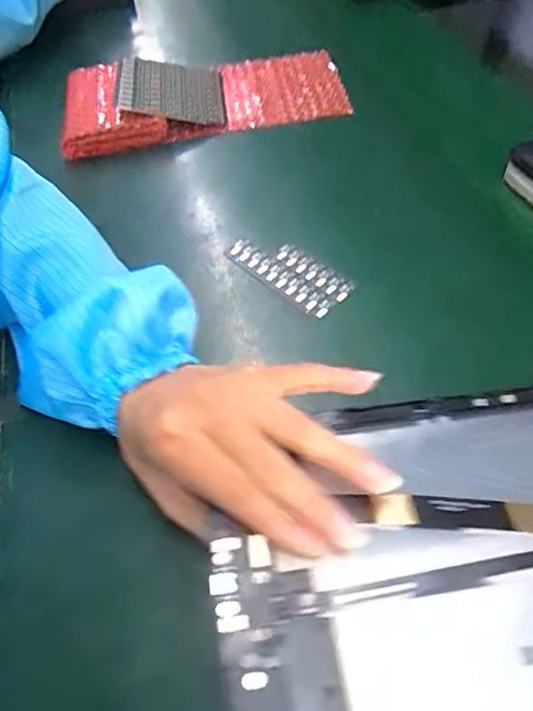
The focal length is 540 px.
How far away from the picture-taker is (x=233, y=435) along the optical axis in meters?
0.241

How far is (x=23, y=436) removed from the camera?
34.0cm

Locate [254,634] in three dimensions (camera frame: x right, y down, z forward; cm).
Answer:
(-0.5, 11.0, 21.4)

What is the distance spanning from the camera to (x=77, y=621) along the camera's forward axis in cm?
27.9

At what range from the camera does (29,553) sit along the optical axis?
11.92 inches

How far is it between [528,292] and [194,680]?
0.389 m

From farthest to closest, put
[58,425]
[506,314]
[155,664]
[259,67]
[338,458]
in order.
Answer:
[259,67] > [506,314] > [58,425] > [155,664] > [338,458]

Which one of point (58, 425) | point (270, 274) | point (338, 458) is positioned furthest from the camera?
point (270, 274)

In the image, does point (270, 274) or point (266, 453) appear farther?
point (270, 274)

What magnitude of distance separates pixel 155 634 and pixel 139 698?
28 millimetres

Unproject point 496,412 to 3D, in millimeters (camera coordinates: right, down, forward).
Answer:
(117, 29, 276)

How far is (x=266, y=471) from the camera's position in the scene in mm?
235

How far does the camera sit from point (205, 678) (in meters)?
0.259

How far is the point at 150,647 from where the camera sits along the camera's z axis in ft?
0.880

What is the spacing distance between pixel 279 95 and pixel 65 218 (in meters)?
0.295

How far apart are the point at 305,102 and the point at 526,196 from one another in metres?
0.227

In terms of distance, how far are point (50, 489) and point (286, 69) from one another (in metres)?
0.469

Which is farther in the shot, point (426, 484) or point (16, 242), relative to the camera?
point (16, 242)

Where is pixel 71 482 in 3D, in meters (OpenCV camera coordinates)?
(-0.116, 0.076, 0.324)

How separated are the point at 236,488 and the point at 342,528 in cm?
4.8

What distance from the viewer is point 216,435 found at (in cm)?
24.0

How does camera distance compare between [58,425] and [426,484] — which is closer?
[426,484]

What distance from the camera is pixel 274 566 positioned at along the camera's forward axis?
228 millimetres
